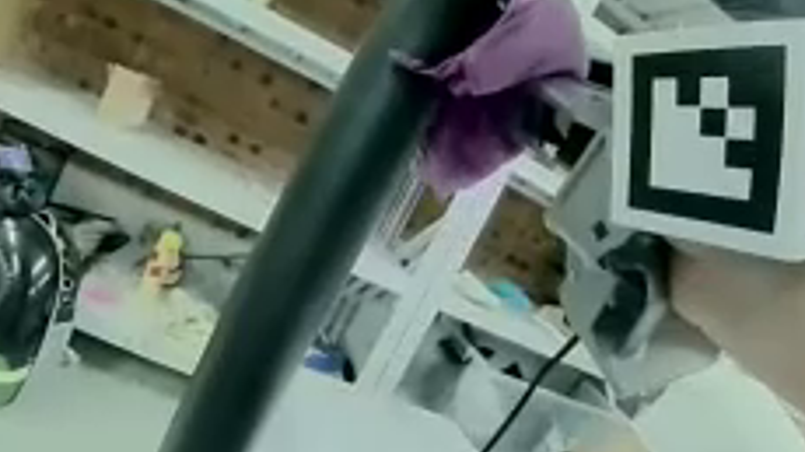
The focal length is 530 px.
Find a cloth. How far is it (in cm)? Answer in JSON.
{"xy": [533, 47], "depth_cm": 22.5}
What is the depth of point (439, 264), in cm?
138.9
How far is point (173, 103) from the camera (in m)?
1.766
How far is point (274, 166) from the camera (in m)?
1.905
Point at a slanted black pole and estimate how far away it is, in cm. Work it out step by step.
Pixel: (362, 152)
Edge pixels: (314, 147), (397, 192)
Size in pixels = sqrt((397 - 314)^2 + (192 - 147)^2) = 94 px
Physical size: about 4.5 cm
Distance = focal length * physical size / size in pixels = 530 * 4.5 / 94 = 25.4 cm
